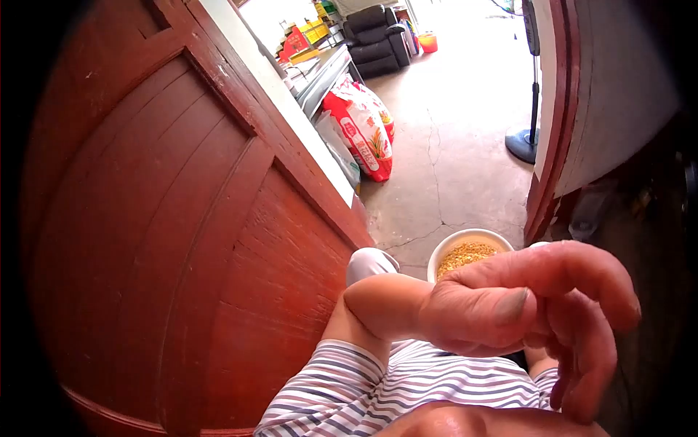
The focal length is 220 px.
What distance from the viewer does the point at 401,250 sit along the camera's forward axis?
1.15 metres

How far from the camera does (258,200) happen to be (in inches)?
17.50

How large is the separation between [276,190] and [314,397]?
44.0cm

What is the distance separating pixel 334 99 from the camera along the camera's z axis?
0.96 metres

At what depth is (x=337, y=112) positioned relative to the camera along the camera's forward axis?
1.01m

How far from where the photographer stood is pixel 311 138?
817 millimetres

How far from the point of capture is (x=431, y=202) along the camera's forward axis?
1172 millimetres

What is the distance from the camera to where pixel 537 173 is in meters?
0.67

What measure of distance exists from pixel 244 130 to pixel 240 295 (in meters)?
0.34

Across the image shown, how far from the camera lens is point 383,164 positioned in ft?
4.26

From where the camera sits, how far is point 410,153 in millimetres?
1405

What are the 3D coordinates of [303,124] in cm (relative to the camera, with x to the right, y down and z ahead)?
(-21.7, -36.0, 77.8)

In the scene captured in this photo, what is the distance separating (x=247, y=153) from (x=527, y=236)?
1083 mm

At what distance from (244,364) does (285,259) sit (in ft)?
0.87

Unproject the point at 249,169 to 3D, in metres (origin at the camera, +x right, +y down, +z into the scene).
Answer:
(-0.229, -0.102, 0.415)

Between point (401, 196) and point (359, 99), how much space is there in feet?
1.98

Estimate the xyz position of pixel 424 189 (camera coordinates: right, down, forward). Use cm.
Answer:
(36.7, -17.1, 124.1)
